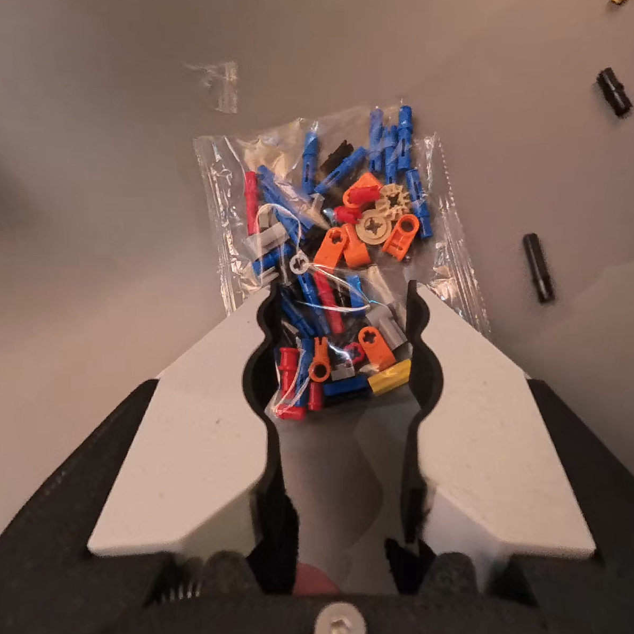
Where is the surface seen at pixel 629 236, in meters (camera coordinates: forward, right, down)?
(0.142, 0.108, -0.027)

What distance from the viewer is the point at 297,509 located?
5.87 inches

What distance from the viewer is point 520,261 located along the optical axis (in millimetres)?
147

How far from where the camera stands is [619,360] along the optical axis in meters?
0.137

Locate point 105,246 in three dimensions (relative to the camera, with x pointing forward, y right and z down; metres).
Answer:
(0.176, -0.082, -0.027)

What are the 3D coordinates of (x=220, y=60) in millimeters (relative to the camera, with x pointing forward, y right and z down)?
(178, -37, -101)

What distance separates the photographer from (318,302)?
153mm

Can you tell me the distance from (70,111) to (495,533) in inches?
8.39

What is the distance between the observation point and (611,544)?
58mm

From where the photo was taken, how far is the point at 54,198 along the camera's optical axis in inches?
7.20

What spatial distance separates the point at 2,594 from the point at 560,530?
0.077 meters

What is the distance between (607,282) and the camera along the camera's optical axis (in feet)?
0.463

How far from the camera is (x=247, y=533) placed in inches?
2.77

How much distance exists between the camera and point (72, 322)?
0.571ft

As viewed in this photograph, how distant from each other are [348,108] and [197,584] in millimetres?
159
